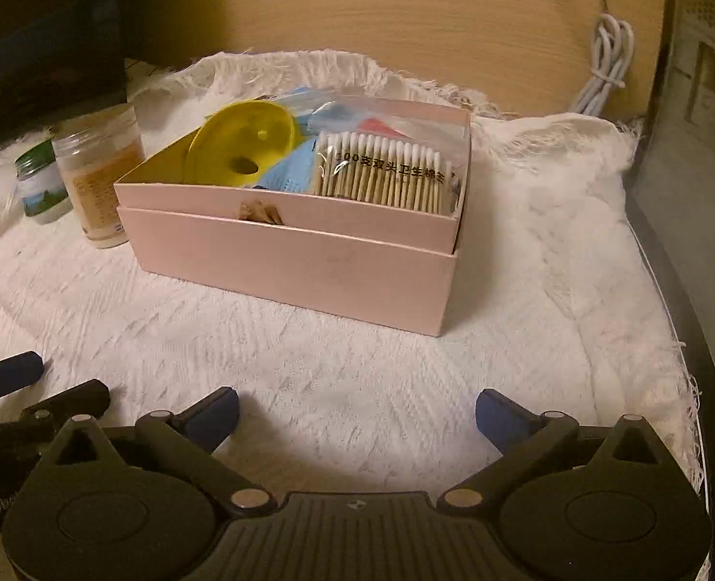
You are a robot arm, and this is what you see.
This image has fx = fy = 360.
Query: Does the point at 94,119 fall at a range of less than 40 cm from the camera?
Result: Yes.
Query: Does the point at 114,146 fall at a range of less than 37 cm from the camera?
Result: Yes.
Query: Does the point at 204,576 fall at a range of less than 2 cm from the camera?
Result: No.
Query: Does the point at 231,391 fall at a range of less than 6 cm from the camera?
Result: No.
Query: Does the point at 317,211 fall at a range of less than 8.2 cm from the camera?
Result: No.
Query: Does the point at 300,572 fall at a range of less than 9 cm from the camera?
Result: Yes.
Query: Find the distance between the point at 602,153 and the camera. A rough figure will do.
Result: Its depth is about 25 cm.
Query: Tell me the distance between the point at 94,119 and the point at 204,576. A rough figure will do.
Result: About 27 cm, straight-line.
